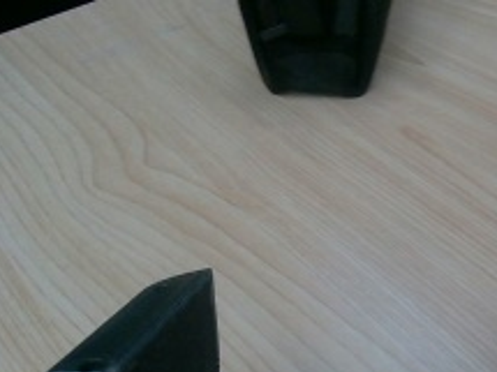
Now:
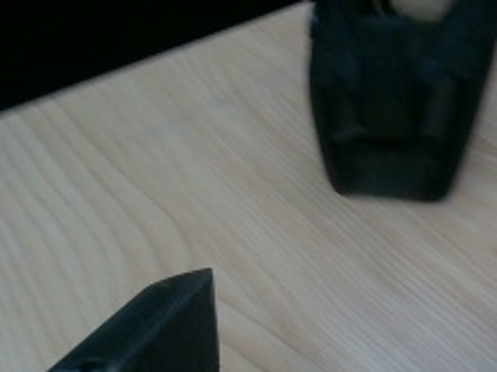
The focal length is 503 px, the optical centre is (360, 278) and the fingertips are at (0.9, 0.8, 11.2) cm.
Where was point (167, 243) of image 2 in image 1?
[128, 135]
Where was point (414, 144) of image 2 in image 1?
[331, 41]
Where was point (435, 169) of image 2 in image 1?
[352, 66]
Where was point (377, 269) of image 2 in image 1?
[306, 149]
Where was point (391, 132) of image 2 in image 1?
[309, 28]
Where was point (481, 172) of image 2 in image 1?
[395, 73]
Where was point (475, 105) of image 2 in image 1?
[385, 9]
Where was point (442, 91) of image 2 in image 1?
out of view
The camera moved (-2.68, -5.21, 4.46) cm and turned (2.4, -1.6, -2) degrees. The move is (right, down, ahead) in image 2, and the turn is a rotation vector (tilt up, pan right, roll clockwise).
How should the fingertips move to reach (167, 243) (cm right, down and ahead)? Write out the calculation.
Match in image 1: (128, 135)
Lens distortion: small
Without the rotation = (128, 135) rotated by (-2.4, 1.6, 2) degrees = (152, 152)
Parallax in y = 152 - 243 = -91 px
Pixels from centre = 152 - 278 = -126 px
Depth = (focal length × move down - pixels from centre × move ahead) / parallax = (503 × (-5.21) - (-126) × 4.46) / (-91) = (-2620.63 - (-561.96)) / (-91) = -2058.67 / (-91) = 22.6 cm
Right of the camera = (x - centre x) × depth / focal length = (167 - 360) × 22.6 / 503 = -8.7 cm
Down from the camera = (y - centre y) × depth / focal length = (243 - 278) × 22.6 / 503 = -1.6 cm
From the fingertips = (right, down, depth) - fingertips = (-8.7, -1.6, 22.6) - (0.9, 0.8, 11.2) = (-9.6, -2.4, 11.4) cm
Between the fingers? no
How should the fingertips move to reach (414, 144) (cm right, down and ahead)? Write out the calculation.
Match in image 1: (331, 41)
Lens distortion: small
Without the rotation = (331, 41) rotated by (-2.4, 1.6, 2) degrees = (353, 66)
Parallax in y = 66 - 144 = -78 px
Pixels from centre = 66 - 278 = -212 px
Depth = (focal length × move down - pixels from centre × move ahead) / parallax = (503 × (-5.21) - (-212) × 4.46) / (-78) = (-2620.63 - (-945.52)) / (-78) = -1675.11 / (-78) = 21.5 cm
Right of the camera = (x - centre x) × depth / focal length = (414 - 360) × 21.5 / 503 = 2.3 cm
Down from the camera = (y - centre y) × depth / focal length = (144 - 278) × 21.5 / 503 = -5.7 cm
From the fingertips = (right, down, depth) - fingertips = (2.3, -5.7, 21.5) - (0.9, 0.8, 11.2) = (1.4, -6.5, 10.3) cm
Between the fingers? no
